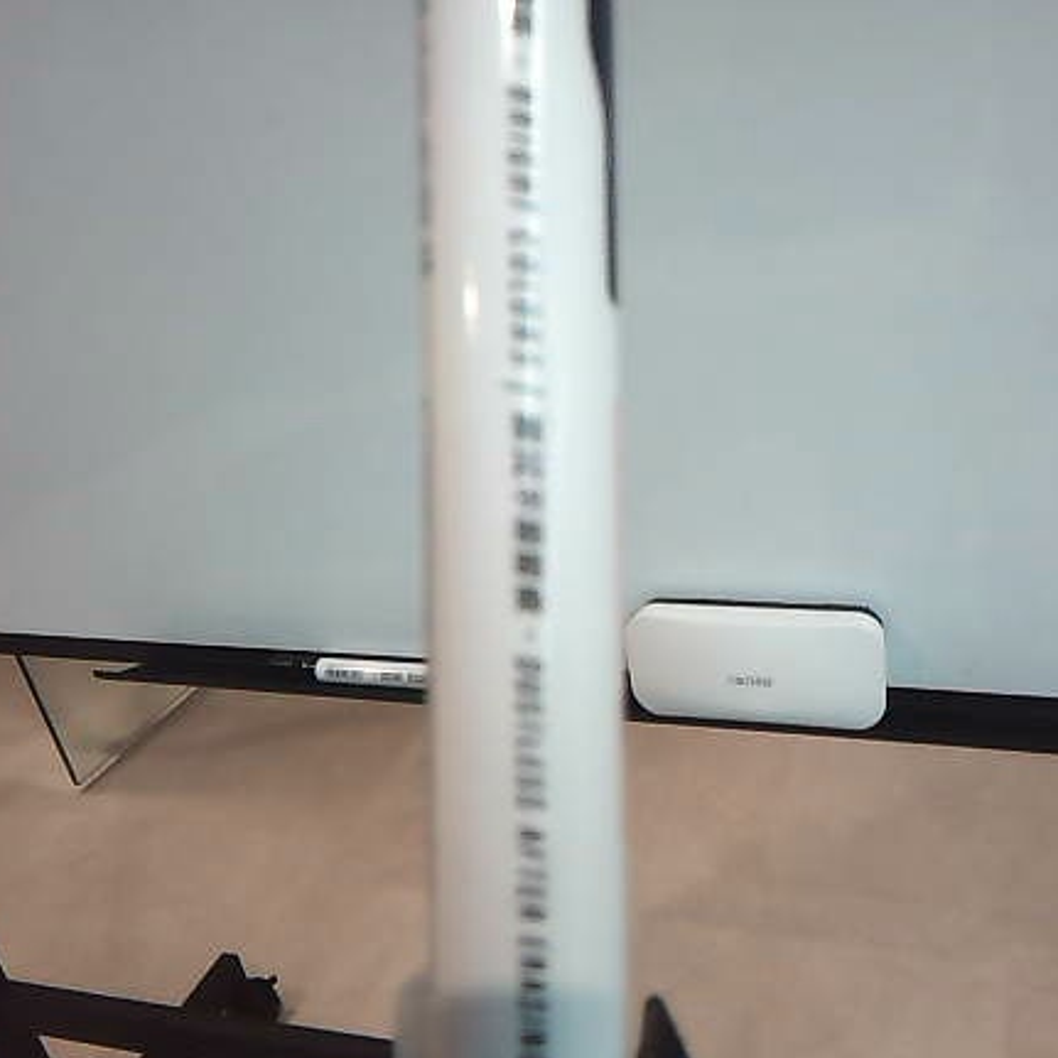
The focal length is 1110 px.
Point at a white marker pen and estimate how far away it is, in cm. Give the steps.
Pixel: (521, 1054)
Endpoints: (430, 589), (617, 589)
Size in the image = 617 - 430 = 187 px
Physical size ~ 1.2 cm
Distance from the camera = focal length * physical size / size in the image = 1110 * 1.2 / 187 = 7.1 cm
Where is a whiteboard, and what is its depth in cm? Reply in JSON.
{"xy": [1022, 300], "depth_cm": 45.7}
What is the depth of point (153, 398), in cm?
60.8
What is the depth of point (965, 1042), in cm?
117.9
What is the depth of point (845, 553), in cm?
53.2
